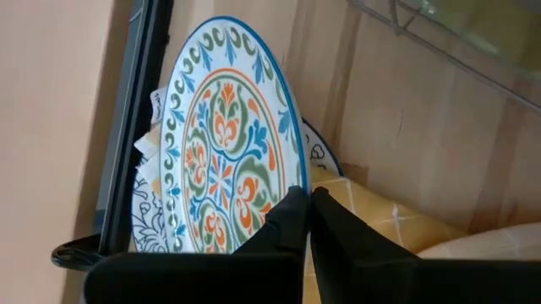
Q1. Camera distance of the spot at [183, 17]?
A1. 28.9 cm.

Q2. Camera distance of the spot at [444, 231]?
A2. 17.6 cm.

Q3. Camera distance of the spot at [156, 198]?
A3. 26.9 cm.

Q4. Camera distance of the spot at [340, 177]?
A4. 19.8 cm.

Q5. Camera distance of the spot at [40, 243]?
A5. 36.8 cm.

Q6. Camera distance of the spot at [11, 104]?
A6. 40.6 cm.

